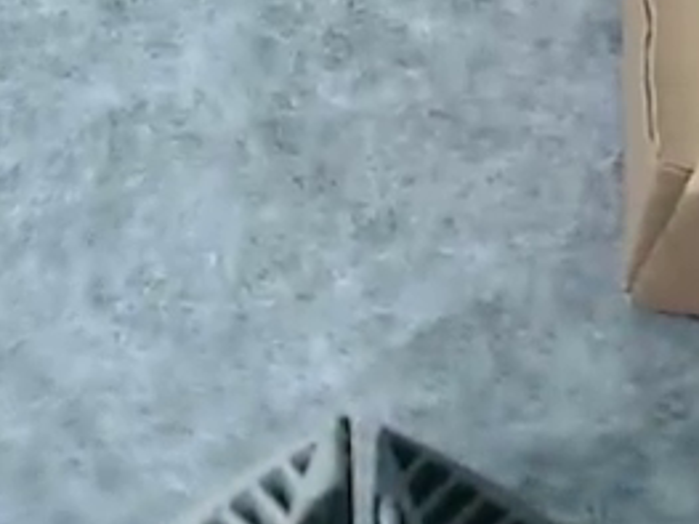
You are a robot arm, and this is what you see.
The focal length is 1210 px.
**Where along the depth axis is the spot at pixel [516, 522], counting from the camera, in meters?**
0.111 m

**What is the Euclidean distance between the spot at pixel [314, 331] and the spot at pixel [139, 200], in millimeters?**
38 mm

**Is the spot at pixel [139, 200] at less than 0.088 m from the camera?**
no

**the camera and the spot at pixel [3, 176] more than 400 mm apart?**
no

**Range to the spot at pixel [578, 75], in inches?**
8.6 in

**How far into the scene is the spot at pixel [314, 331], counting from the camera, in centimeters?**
19.8 cm

